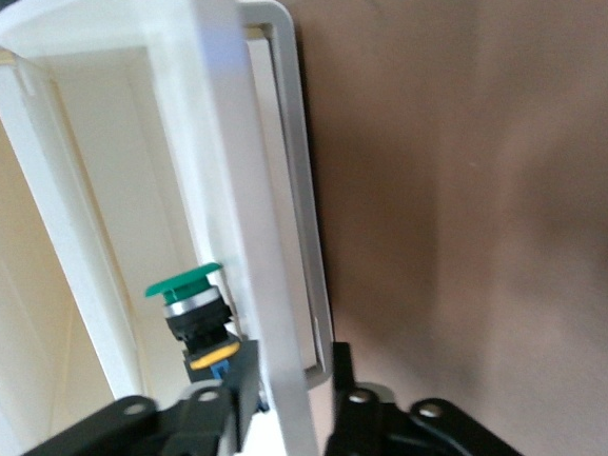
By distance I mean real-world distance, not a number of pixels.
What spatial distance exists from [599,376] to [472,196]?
7.2 centimetres

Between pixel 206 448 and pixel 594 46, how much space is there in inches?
5.37

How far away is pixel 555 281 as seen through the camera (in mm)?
130

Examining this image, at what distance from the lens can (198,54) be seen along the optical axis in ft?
0.385

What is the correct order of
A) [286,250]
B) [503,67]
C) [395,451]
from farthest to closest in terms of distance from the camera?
[286,250] → [503,67] → [395,451]

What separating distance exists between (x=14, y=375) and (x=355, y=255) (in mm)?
240

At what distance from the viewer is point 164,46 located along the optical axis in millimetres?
200

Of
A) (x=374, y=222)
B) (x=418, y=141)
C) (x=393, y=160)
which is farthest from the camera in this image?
(x=374, y=222)

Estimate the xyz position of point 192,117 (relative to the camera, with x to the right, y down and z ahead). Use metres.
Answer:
(-0.052, -0.052, 0.192)

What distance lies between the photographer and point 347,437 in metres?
0.093

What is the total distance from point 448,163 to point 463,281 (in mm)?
50

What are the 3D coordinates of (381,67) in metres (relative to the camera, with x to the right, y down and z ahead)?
(0.036, -0.073, 0.184)

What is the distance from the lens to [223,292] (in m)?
0.218

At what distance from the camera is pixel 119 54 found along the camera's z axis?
0.259 m

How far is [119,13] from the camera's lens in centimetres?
15.9

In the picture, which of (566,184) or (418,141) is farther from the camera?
(418,141)

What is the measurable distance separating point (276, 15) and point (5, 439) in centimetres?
29.8

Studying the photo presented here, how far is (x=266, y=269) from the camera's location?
14.2 centimetres

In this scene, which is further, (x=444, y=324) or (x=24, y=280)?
(x=24, y=280)

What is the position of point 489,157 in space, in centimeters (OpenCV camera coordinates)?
(6.6, -2.5, 14.2)

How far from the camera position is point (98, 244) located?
301mm

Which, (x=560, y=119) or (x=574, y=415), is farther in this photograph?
(x=574, y=415)

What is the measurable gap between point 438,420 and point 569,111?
0.093 meters
